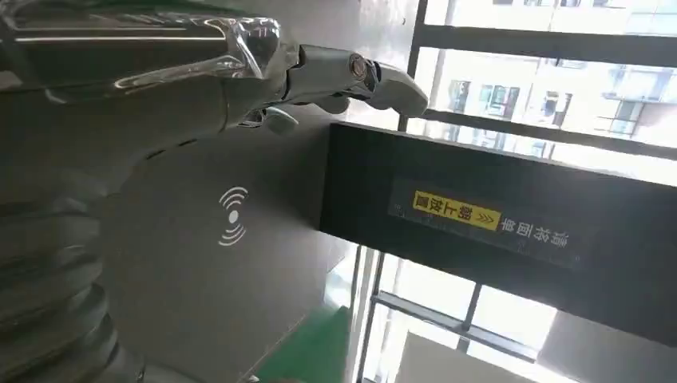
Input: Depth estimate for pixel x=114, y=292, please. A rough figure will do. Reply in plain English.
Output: That's 0.21 m.
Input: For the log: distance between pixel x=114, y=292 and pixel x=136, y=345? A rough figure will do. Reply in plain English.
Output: About 0.05 m apart.
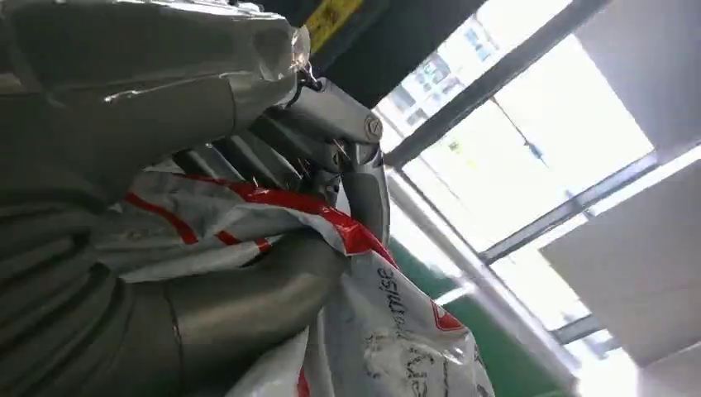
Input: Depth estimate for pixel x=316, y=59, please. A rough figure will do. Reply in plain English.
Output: That's 0.29 m.
